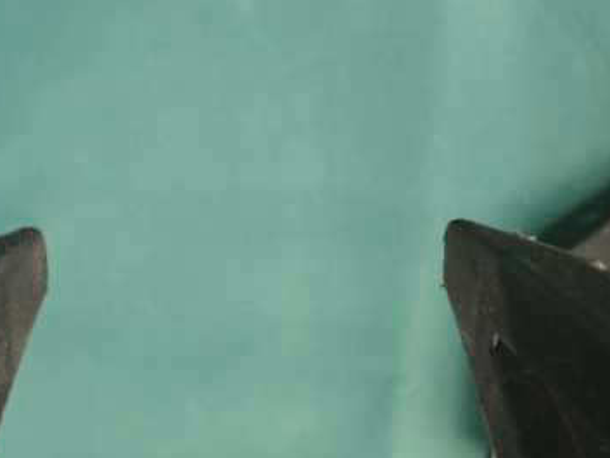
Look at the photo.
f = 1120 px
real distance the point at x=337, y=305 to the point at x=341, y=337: 1.3 cm
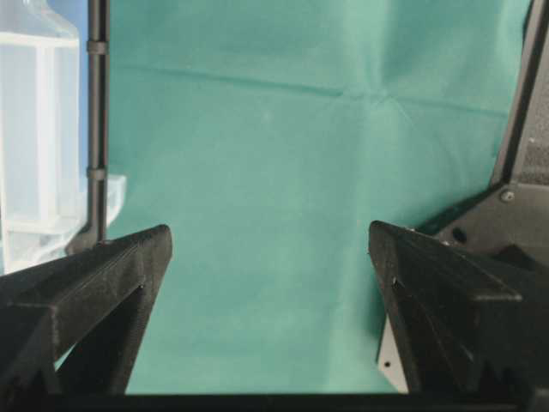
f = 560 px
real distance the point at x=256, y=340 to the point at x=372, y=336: 8.7 cm
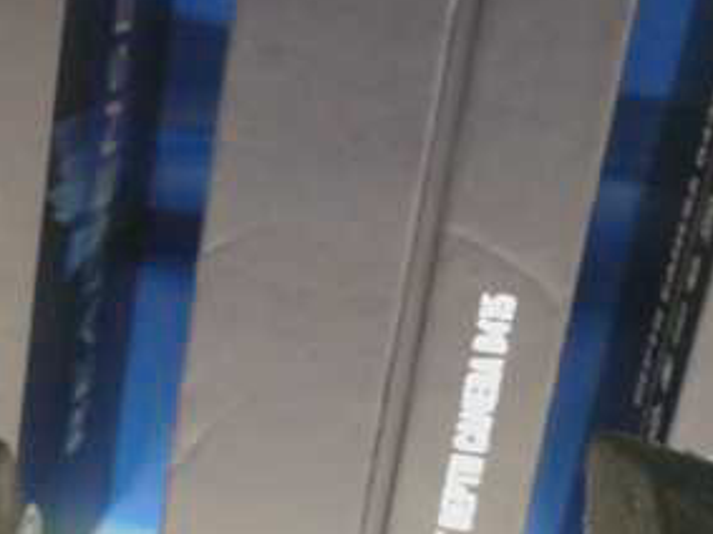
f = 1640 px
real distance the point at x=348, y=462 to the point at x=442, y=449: 1.4 cm
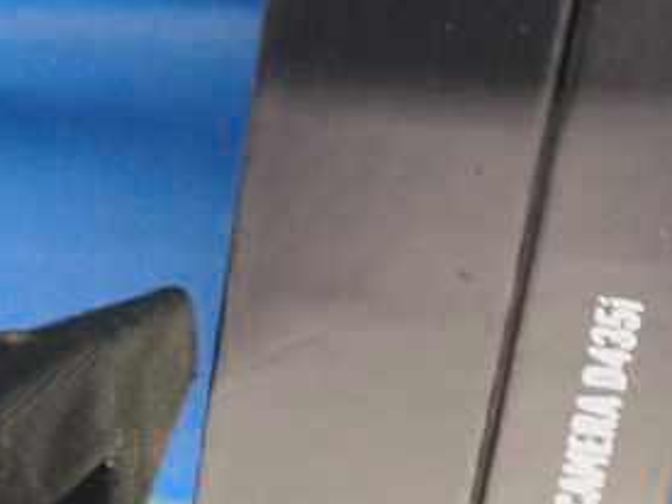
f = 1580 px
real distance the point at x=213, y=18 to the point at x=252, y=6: 0.7 cm
